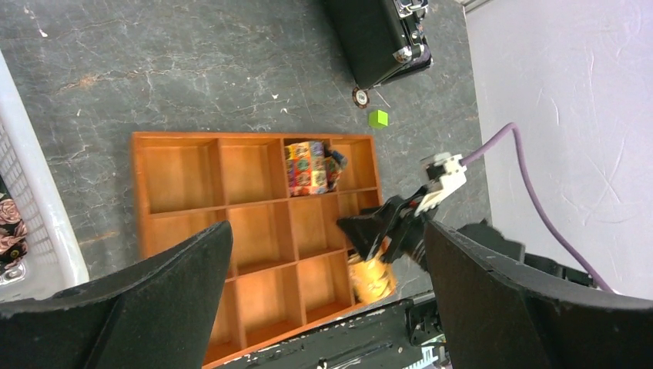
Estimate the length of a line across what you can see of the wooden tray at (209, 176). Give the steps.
Physical size ≈ 26.7 cm
Edges: (256, 134), (256, 349)
Size in pixels = 349 − 134 = 215 px
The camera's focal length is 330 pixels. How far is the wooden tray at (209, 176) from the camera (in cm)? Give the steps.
Distance = focal length × physical size / size in pixels = 330 × 26.7 / 215 = 41.0 cm
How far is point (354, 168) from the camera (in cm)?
56.8
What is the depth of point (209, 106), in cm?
43.8
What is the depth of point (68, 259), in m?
0.245
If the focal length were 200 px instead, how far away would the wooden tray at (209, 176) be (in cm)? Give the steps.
Distance = focal length × physical size / size in pixels = 200 × 26.7 / 215 = 24.8 cm
